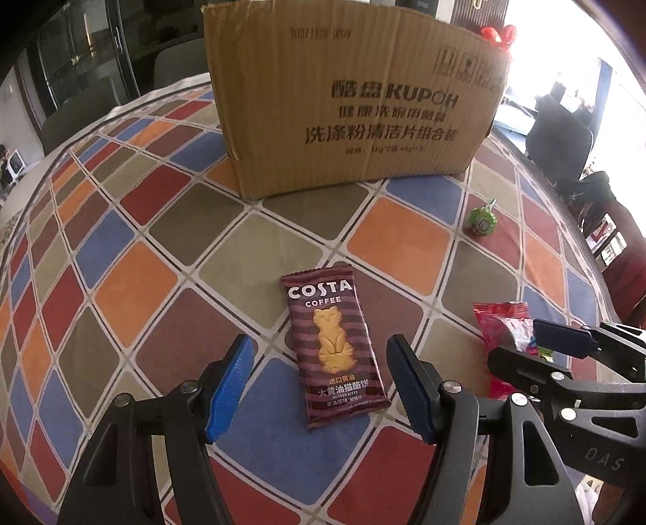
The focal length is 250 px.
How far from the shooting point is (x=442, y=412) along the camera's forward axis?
0.207 feet

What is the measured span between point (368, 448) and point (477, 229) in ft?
0.587

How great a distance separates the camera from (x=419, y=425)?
0.067 m

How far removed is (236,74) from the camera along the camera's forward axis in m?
0.093

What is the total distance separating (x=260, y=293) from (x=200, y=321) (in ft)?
0.141

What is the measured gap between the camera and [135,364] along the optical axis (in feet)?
0.404

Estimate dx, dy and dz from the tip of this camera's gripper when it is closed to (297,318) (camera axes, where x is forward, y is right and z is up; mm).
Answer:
(6, -12, 10)

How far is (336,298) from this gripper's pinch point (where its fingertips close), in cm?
2.7

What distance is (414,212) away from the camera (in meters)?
0.190

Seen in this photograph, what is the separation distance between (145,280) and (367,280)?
160 mm

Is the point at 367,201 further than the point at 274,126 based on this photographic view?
Yes

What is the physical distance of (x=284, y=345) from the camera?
137mm

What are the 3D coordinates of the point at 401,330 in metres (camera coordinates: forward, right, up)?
(0.144, 0.050, -0.034)

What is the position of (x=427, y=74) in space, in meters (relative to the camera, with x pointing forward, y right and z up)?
(0.112, 0.071, 0.133)

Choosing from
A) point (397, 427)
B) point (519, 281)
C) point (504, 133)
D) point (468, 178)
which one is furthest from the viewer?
point (504, 133)

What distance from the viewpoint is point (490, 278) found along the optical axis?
16.3 cm

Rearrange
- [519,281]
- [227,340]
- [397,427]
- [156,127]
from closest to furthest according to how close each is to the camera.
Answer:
[397,427] → [227,340] → [519,281] → [156,127]

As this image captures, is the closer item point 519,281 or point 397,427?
point 397,427

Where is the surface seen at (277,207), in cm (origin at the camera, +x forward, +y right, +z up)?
(18.6, -3.3, 5.2)

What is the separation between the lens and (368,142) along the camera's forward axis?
16.1 cm

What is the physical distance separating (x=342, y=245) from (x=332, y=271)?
0.024 m

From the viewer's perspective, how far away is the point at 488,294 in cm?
15.7

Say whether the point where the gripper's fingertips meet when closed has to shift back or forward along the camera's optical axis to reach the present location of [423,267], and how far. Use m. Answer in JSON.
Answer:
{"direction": "forward", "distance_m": 0.035}

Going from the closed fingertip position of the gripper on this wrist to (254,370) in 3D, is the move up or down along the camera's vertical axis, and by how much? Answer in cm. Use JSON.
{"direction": "down", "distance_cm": 1.9}

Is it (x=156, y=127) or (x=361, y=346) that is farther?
(x=156, y=127)

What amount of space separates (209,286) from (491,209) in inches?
10.36

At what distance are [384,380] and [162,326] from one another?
14.3cm
